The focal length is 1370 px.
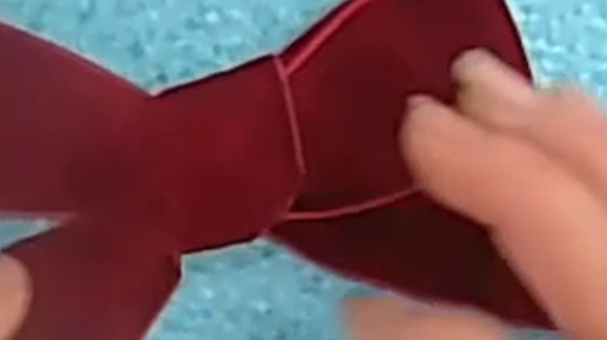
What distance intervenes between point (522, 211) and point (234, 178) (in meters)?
0.06

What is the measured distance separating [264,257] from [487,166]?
0.188ft

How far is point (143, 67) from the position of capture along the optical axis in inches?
10.40

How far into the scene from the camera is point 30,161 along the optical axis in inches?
10.11

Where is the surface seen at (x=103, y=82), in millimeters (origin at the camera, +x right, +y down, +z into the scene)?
(-37, -16, 254)

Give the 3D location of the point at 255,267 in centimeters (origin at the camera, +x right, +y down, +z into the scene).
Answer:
(-1.0, 1.9, 27.1)

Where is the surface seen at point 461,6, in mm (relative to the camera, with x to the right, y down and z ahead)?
(30, -32, 267)

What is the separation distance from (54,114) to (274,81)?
4.2 cm

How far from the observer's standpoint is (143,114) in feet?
0.84

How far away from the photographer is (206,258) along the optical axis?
10.58 inches

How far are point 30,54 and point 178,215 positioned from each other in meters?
0.04

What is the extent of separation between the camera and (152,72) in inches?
10.40

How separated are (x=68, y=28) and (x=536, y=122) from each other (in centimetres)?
9.0

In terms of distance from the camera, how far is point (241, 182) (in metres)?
0.26

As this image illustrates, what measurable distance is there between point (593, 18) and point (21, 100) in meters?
0.12

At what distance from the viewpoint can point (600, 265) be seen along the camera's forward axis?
0.23 metres

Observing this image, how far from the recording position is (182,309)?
0.881 ft

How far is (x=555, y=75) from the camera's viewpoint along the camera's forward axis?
0.28 m
